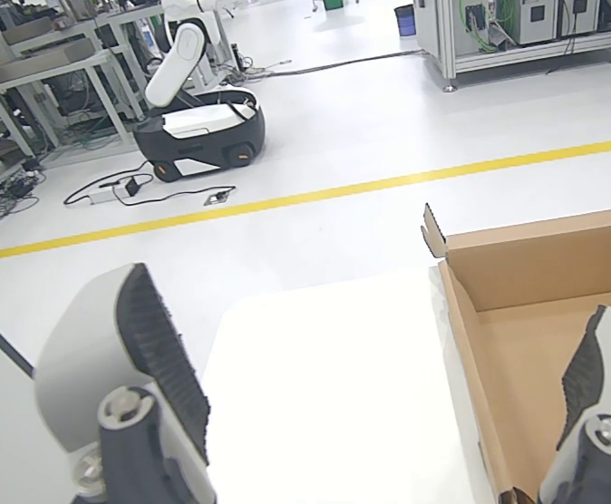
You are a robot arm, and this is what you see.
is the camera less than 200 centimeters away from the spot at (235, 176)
nope
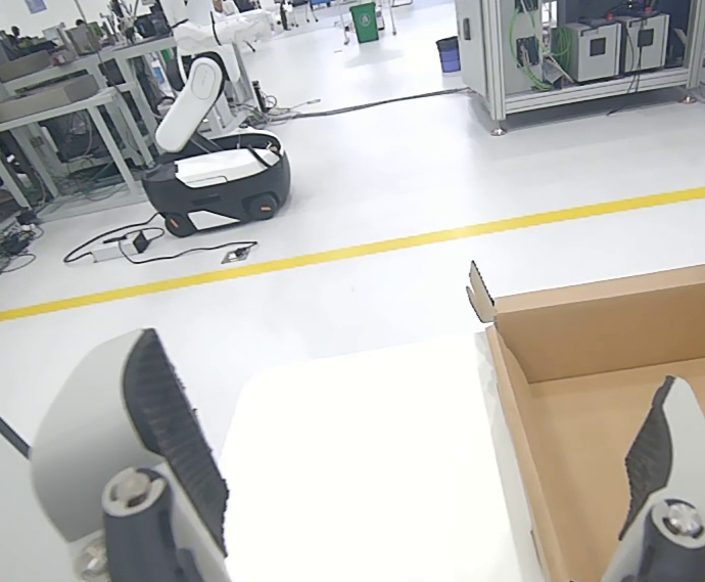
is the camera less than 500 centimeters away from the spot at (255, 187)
yep
